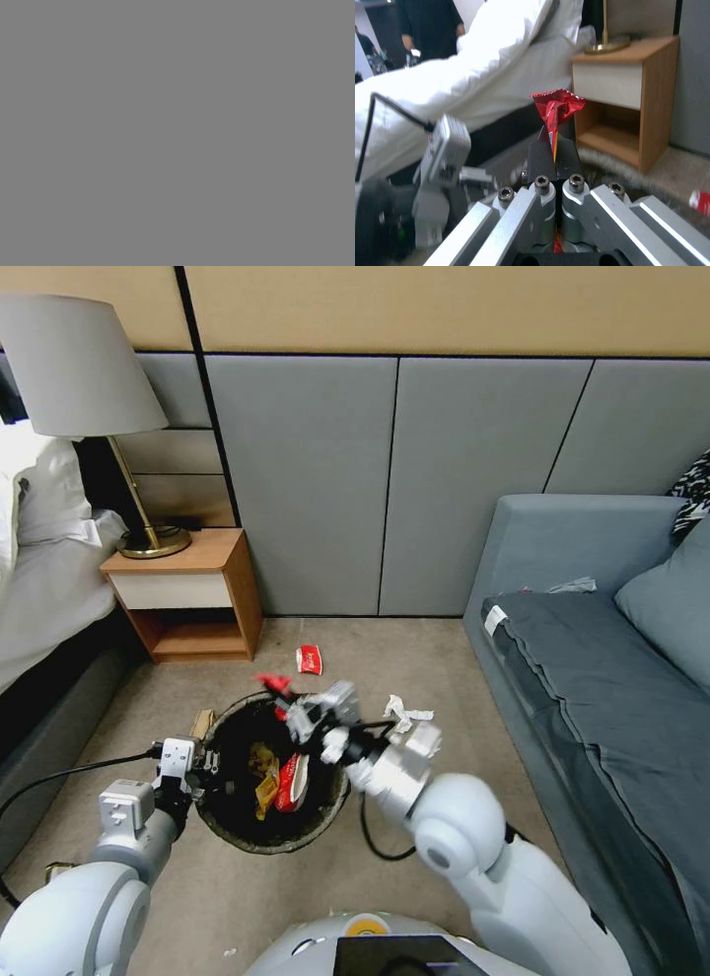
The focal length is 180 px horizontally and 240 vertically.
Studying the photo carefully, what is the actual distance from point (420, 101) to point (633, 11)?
3.315ft

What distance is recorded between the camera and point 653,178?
0.793m

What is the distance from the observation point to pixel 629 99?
74.9cm

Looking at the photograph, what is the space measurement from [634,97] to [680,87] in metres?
0.314

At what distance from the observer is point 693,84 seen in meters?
0.806

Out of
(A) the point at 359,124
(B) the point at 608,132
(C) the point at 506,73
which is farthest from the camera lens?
(B) the point at 608,132

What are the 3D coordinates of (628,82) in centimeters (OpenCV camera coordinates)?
(38.9, -15.5, 73.4)

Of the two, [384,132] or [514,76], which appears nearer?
[384,132]

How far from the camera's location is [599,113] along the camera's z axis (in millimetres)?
1133

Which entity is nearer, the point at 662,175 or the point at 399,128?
the point at 399,128

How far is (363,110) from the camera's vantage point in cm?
49.7

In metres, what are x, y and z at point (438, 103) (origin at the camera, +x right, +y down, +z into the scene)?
(-0.298, -0.069, 0.560)

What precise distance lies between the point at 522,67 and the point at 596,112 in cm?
59.6

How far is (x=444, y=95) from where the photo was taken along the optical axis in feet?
1.867

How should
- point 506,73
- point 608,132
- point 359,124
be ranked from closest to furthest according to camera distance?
point 359,124 < point 506,73 < point 608,132

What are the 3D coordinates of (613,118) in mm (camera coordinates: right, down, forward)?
(497, -70, 1103)

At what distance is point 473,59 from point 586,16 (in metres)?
0.750

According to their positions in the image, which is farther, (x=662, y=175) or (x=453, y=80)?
(x=662, y=175)

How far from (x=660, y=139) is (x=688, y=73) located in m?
0.250

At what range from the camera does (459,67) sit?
607 mm

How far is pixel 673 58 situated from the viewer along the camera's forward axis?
2.489 feet

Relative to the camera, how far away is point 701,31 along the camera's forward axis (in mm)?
728

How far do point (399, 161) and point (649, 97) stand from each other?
0.898 metres
